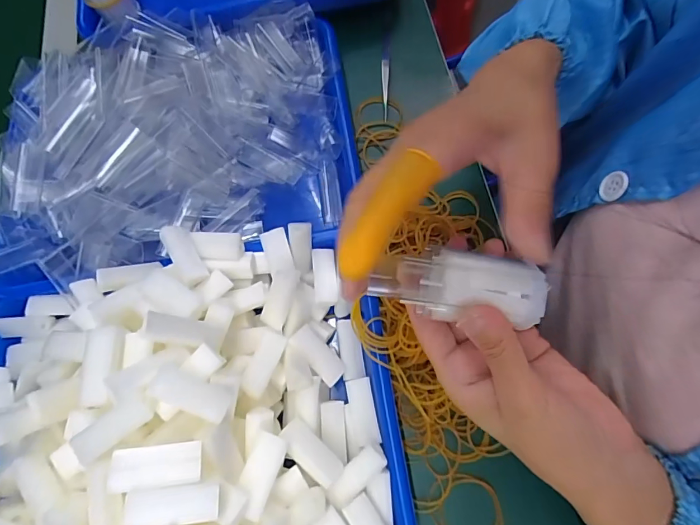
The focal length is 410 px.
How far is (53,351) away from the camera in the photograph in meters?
0.289

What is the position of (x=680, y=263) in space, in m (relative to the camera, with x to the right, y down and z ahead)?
(0.182, 0.000, 0.226)

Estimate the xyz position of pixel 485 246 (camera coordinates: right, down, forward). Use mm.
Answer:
(79, -10, 240)

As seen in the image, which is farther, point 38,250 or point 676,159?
point 38,250

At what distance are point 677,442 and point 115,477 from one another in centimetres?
29.9

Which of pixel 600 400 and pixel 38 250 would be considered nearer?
pixel 600 400

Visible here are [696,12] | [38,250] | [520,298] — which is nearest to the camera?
[520,298]

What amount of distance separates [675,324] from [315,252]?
0.235 meters

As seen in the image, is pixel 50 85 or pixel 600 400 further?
pixel 50 85

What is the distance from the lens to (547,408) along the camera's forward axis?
7.92 inches

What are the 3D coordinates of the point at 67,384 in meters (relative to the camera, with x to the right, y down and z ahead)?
(-0.182, 0.078, 0.274)

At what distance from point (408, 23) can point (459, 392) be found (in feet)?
1.282

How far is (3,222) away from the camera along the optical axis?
13.93 inches

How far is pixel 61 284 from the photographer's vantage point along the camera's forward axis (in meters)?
0.347

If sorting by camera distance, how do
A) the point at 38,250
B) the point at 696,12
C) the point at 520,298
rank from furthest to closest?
the point at 38,250
the point at 696,12
the point at 520,298

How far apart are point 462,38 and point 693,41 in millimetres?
1215

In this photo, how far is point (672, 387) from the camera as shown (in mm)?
228

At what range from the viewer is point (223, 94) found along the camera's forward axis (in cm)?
35.8

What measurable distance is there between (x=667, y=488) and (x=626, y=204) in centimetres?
15.7

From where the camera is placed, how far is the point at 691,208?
0.222m

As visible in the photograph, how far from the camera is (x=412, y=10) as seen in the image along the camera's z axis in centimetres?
43.3

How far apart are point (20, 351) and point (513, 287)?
15.18 inches

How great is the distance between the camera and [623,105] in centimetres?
31.0
